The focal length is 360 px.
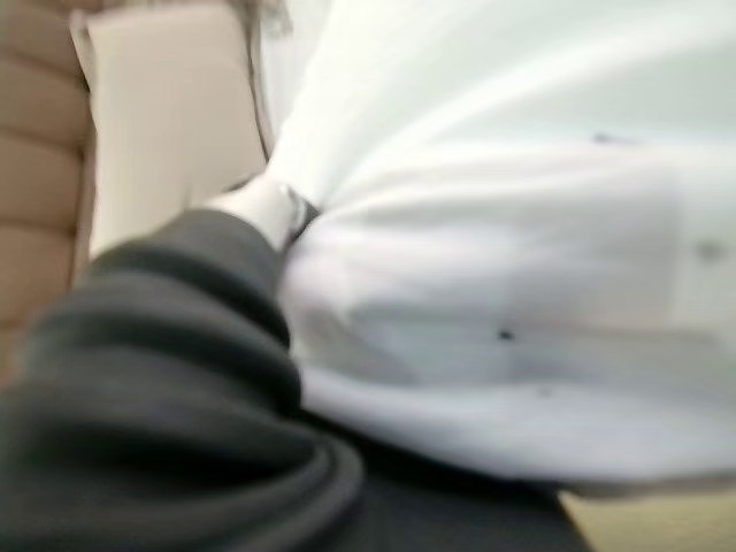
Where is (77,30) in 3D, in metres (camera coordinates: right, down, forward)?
(-0.599, -0.502, 0.833)

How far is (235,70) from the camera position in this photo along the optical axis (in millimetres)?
711

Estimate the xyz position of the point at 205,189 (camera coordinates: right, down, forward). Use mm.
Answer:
(-247, -115, 646)

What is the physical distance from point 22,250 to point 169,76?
0.412 metres

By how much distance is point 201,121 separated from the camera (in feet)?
2.206

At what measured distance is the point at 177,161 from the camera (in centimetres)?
65.9

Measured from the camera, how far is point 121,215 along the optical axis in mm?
676

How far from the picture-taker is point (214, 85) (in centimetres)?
69.5

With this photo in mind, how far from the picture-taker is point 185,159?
25.91 inches

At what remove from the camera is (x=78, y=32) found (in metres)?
0.832

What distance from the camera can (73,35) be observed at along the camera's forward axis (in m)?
0.826

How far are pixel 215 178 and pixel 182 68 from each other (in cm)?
24.4

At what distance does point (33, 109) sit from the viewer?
73.3cm

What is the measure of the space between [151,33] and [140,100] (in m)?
0.153

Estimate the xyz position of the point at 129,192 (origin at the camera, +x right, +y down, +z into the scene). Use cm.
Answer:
(-39.4, -11.2, 67.4)

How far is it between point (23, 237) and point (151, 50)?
0.426 metres

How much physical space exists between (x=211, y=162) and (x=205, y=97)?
0.136 meters
